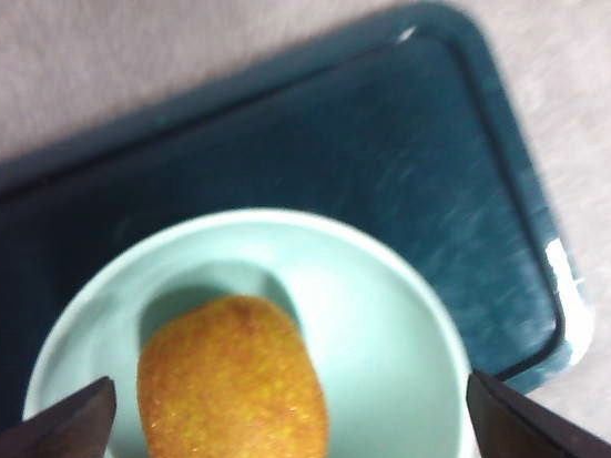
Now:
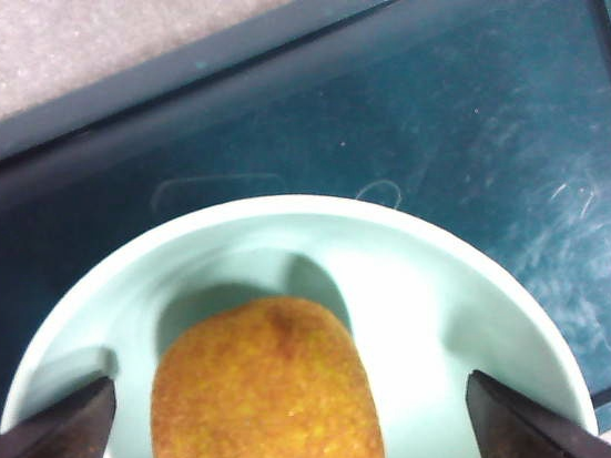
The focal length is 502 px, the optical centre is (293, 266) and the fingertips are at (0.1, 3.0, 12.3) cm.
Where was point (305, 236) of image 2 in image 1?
[256, 246]
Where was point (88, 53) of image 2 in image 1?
[66, 112]
